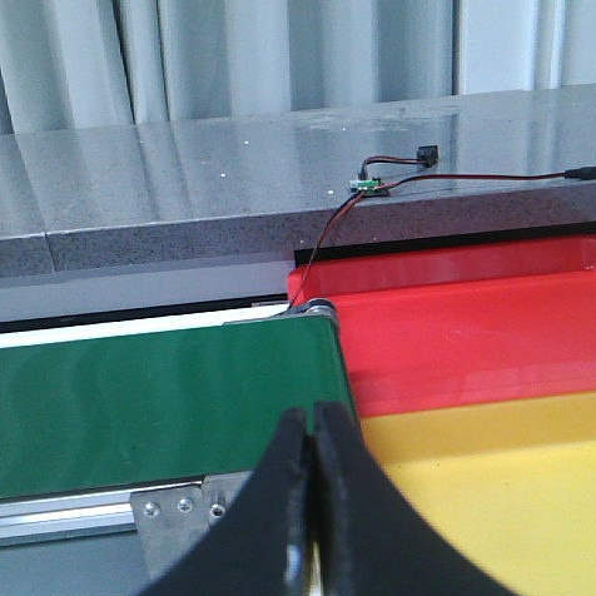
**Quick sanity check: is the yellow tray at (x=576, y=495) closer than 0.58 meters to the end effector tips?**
Yes.

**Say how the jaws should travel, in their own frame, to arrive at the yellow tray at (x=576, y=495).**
Right by 0.146 meters, down by 0.161 meters, forward by 0.188 meters.

